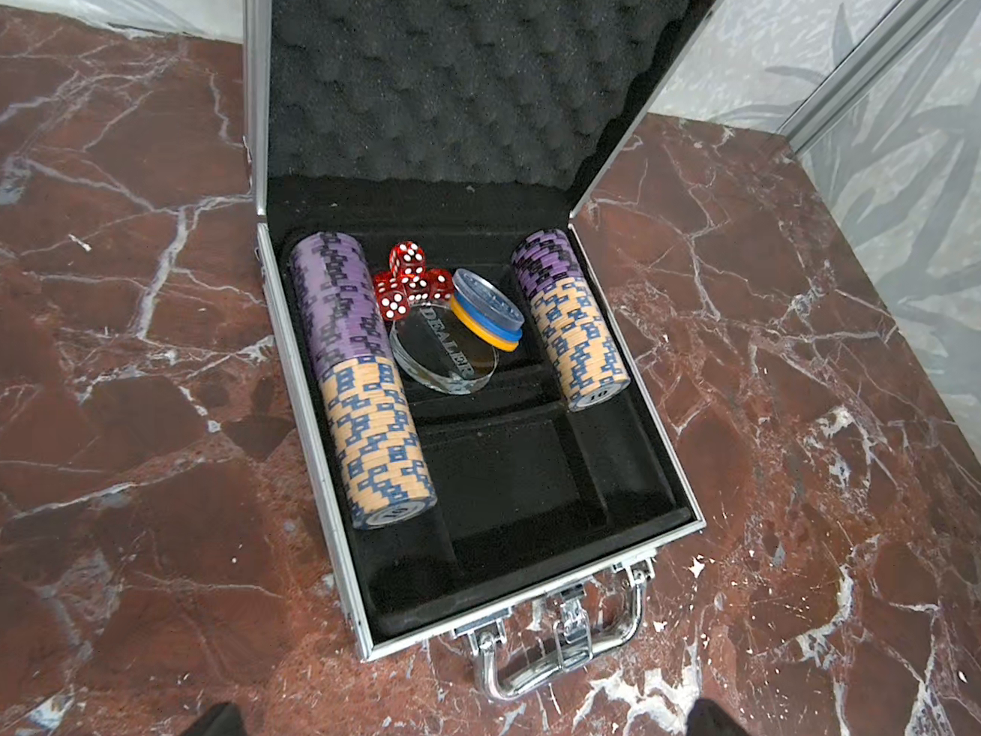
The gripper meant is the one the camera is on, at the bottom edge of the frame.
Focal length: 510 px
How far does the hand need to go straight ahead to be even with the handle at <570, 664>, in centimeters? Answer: Counting only the direction the gripper points, the handle at <570, 664> is ahead of the jaw tips by 11.7 centimeters.
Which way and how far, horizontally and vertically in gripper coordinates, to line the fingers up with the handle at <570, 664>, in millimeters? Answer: The in-plane displacement from the gripper axis to the handle at <570, 664> amounts to 55 millimeters right and 119 millimeters down.
